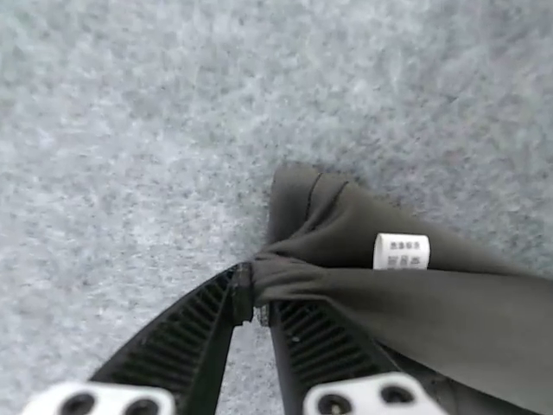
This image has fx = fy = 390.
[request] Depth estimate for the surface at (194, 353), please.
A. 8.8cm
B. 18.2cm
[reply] A
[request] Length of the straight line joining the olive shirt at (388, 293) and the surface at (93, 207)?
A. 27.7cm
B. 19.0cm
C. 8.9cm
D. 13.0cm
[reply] C
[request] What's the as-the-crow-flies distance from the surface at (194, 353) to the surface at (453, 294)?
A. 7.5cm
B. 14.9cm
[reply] A
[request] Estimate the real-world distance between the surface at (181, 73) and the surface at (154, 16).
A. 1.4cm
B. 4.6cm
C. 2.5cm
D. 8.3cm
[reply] A
